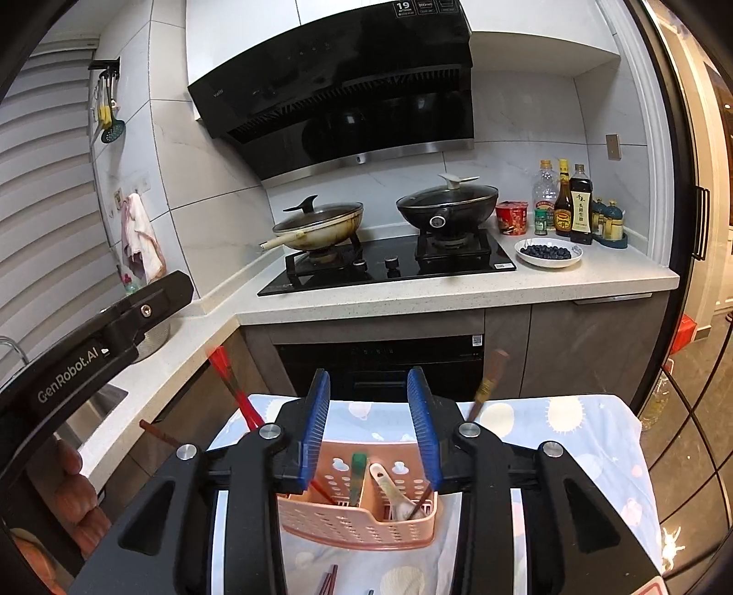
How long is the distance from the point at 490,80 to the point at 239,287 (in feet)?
4.23

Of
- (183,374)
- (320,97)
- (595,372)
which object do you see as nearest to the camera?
(183,374)

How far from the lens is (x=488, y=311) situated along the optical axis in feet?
2.08

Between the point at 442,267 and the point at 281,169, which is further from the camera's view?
the point at 281,169

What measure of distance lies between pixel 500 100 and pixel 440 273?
31.71 inches

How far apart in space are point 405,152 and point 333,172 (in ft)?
1.04

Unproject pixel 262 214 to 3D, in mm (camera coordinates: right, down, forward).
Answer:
(-474, -419, 1165)

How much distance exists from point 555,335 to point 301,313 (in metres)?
0.67

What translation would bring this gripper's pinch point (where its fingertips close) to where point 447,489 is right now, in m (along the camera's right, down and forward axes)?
(0.020, 0.011, -0.068)

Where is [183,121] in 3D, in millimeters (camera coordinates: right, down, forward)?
(-634, -638, 660)

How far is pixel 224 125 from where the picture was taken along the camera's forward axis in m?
0.75

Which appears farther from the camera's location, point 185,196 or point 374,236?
point 374,236

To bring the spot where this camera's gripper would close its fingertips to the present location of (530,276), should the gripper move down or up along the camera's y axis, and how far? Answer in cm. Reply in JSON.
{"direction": "up", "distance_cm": 11.5}

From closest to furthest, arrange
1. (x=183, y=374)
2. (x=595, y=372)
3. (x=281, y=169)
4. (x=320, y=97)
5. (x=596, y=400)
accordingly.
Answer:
1. (x=596, y=400)
2. (x=183, y=374)
3. (x=595, y=372)
4. (x=320, y=97)
5. (x=281, y=169)

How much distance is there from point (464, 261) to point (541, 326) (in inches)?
11.07

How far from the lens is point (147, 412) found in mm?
443

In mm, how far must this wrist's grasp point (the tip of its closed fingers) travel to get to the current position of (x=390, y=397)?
746

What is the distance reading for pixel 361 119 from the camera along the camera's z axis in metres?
0.86

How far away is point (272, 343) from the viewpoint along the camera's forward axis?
0.82 meters

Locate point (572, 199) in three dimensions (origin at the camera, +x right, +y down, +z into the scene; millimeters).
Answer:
(670, -355, 701)

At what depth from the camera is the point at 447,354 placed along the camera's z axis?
0.72 meters

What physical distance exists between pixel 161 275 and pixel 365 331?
700 millimetres

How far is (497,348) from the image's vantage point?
680mm

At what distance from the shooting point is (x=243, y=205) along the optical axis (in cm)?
103.7

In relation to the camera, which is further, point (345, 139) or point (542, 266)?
point (345, 139)

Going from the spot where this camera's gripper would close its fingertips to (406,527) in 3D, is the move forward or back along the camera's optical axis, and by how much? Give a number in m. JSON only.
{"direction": "forward", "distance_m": 0.064}

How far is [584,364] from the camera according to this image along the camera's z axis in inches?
25.13
